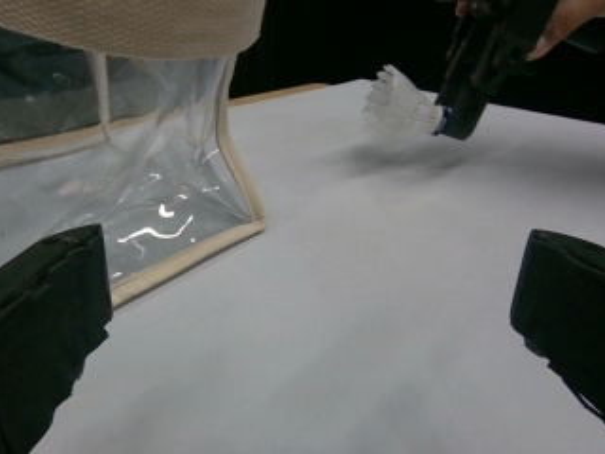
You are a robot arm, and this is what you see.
### Give me the range from the camera to point (239, 210).
28.7 cm

### Depth to point (10, 331), please.
5.7 cm

### Need depth of point (239, 415) from the camera.
15.9 cm

### Please tell me whether point (212, 379) or point (496, 280) is farther from the camera.
point (496, 280)

### closest to cam between point (84, 244) and point (343, 258)?
point (84, 244)

